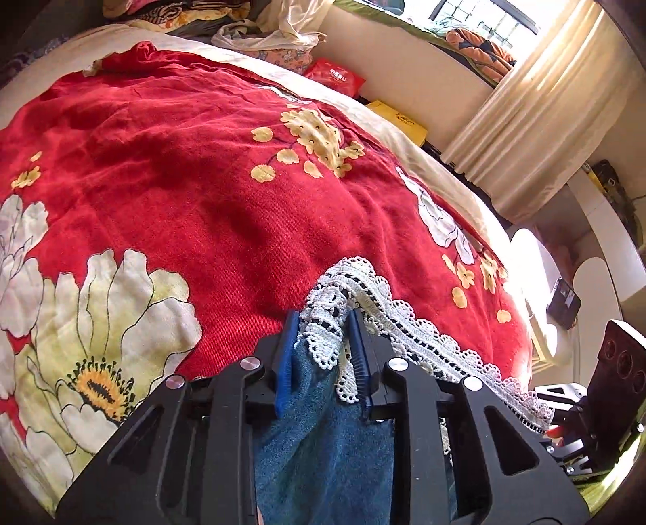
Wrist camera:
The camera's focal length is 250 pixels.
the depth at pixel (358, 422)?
9.6 centimetres

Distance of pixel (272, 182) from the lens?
15.2 centimetres

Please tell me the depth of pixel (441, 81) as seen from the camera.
97.7 centimetres

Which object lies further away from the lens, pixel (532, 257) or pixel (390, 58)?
pixel (390, 58)

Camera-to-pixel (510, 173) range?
102.4 centimetres

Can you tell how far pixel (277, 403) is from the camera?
6.6 centimetres

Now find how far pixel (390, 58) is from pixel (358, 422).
155.2 centimetres

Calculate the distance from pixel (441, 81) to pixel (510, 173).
62.5 centimetres

